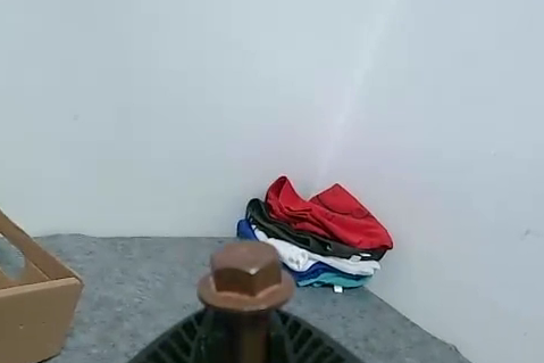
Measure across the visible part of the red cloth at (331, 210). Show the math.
True size ≈ 18.1 cm
Edges: (267, 192), (383, 226)
Size in pixels = √((383 − 267)² + (226 − 192)²) = 121 px
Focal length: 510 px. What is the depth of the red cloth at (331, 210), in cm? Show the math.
Distance = focal length × true size ÷ size in pixels = 510 × 18.1 ÷ 121 = 76.3 cm
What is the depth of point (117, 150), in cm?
55.7
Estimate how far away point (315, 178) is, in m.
0.827
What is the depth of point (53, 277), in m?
0.381
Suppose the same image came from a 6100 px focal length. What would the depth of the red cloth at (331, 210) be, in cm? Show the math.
Distance = focal length × true size ÷ size in pixels = 6100 × 18.1 ÷ 121 = 912.5 cm
